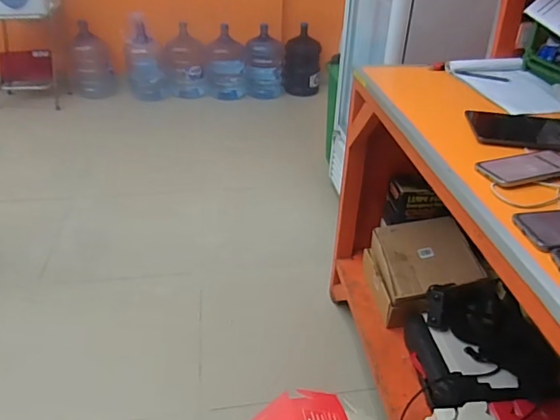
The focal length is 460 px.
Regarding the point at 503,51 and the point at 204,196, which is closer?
the point at 503,51

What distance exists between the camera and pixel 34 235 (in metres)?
1.914

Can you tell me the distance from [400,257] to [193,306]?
3.107ft

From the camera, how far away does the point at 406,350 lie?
1.237m

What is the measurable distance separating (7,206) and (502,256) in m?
1.978

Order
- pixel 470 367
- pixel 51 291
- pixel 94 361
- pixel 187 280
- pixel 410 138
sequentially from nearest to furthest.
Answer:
pixel 410 138 → pixel 470 367 → pixel 94 361 → pixel 51 291 → pixel 187 280

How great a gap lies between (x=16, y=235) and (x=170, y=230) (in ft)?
2.094

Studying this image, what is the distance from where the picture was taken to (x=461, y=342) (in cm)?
116.2

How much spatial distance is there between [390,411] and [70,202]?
172.3 cm

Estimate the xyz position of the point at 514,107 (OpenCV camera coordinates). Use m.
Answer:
(0.540, -0.235, 1.020)

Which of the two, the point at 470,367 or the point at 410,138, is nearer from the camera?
the point at 410,138

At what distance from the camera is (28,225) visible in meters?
1.926

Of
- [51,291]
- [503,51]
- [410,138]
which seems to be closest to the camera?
[410,138]

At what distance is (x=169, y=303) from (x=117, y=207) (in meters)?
0.636

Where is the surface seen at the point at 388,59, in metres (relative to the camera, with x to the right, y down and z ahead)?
(0.346, -0.479, 1.431)

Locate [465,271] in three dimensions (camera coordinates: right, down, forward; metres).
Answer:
(0.539, 0.178, 1.292)

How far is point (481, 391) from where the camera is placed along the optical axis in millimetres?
1064

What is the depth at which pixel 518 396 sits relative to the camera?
42.31 inches

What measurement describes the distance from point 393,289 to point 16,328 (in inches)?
54.53

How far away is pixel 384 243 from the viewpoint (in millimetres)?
1377

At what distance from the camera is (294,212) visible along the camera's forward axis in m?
2.659

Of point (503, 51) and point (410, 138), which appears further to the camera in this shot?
point (503, 51)

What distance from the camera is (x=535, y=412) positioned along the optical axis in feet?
3.382
